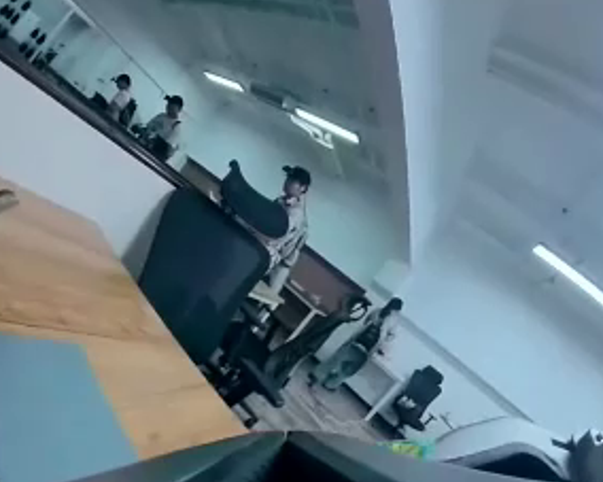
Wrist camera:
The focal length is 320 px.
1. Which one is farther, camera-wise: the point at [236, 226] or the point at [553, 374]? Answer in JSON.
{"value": "point at [553, 374]"}
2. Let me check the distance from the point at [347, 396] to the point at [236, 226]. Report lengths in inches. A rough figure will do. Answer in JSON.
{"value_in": 143}
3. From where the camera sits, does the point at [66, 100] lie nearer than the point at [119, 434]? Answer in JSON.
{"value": false}
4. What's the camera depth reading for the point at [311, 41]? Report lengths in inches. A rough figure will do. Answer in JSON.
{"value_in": 146}
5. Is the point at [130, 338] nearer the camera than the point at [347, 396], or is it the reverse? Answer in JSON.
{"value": "point at [130, 338]"}
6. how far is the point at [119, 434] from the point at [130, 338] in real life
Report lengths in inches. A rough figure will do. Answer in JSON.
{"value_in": 8}
